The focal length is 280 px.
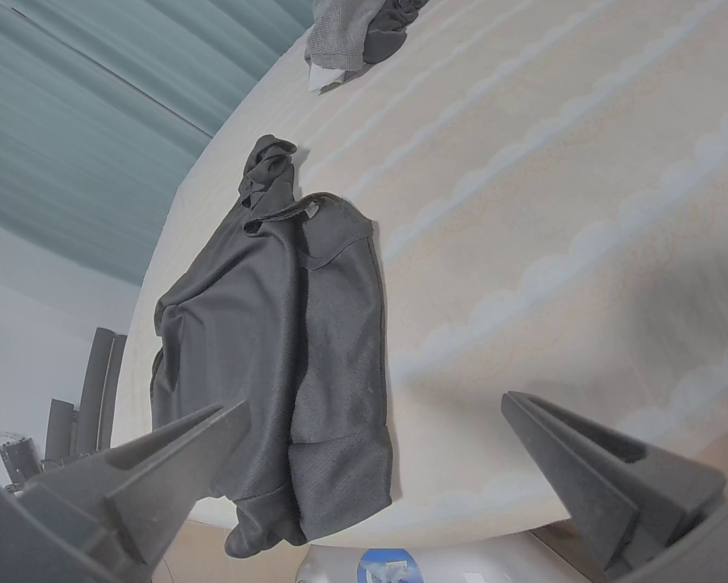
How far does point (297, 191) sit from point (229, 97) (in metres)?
1.45

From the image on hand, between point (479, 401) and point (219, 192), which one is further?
point (219, 192)

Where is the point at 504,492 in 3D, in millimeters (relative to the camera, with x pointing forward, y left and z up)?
(100, -60, -88)

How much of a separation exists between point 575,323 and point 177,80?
1.78 meters

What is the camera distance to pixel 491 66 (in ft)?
0.56

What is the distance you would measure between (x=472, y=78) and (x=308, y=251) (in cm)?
20.2

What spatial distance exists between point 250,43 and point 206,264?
1357 mm

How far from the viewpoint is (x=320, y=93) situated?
37.7 cm

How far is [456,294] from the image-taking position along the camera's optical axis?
0.468 feet

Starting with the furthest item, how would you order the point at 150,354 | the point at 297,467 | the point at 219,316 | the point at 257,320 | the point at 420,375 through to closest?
the point at 150,354
the point at 219,316
the point at 257,320
the point at 297,467
the point at 420,375

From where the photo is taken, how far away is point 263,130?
0.51 meters

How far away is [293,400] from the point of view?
0.613 ft

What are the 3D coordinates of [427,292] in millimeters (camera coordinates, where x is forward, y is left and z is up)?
(155, -35, -1)

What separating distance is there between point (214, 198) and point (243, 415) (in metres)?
0.60

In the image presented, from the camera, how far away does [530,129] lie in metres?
0.14

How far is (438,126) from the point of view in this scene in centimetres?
18.9

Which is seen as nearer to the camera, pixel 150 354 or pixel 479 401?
pixel 479 401

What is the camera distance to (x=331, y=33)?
0.26 meters

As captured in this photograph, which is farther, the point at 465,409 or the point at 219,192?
the point at 219,192

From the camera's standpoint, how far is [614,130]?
0.10 metres

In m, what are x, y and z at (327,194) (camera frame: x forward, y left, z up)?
(0.239, 0.033, 0.085)

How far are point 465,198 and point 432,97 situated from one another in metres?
0.12

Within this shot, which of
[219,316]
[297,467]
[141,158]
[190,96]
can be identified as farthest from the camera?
[141,158]
